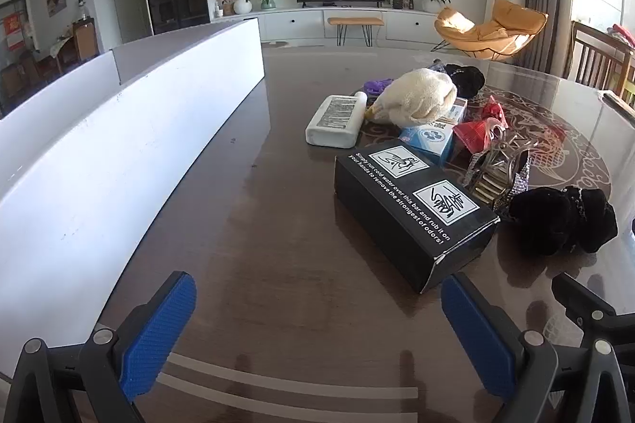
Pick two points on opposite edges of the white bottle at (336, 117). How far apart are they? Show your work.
Actual span: about 5.0 cm
Edge pixels: (313, 115), (362, 121)
Span in the image = sqrt((362 - 313)^2 + (121 - 115)^2) = 49 px
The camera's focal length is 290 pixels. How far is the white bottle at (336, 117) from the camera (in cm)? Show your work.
Distance = focal length * actual span / span in the image = 290 * 5.0 / 49 = 29.6 cm
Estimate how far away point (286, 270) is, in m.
0.172
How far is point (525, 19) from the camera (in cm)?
156.4
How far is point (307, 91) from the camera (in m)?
0.387
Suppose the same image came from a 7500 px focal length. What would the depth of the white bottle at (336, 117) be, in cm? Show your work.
Distance = focal length * actual span / span in the image = 7500 * 5.0 / 49 = 765.3 cm
